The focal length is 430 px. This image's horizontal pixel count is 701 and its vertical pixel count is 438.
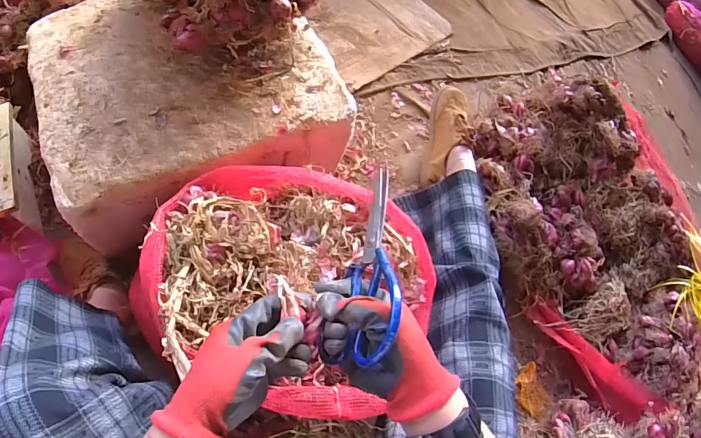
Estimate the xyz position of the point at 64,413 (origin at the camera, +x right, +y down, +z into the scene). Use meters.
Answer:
(-0.229, 0.161, 0.269)

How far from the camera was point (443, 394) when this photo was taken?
33.0 cm

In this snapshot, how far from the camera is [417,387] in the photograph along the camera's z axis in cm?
32.5

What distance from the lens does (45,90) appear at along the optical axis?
19.51 inches

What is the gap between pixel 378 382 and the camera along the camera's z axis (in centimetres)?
34.4

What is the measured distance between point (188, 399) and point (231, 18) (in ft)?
1.539

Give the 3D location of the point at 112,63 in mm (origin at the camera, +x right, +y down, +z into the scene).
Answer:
(-332, -242, 534)

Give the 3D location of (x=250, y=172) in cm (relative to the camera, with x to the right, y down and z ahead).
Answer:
(-12.3, -5.9, 52.8)

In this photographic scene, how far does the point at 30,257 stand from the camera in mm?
604

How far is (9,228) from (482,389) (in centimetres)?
78.1

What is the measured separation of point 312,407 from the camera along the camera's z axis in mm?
429

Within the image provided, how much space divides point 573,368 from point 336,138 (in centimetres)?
78.4

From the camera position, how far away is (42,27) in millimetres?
530

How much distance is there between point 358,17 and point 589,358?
100.3 cm

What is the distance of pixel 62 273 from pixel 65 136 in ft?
1.001

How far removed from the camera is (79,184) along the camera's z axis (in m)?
0.472

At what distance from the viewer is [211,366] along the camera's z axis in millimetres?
298

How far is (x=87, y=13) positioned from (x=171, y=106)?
0.874ft
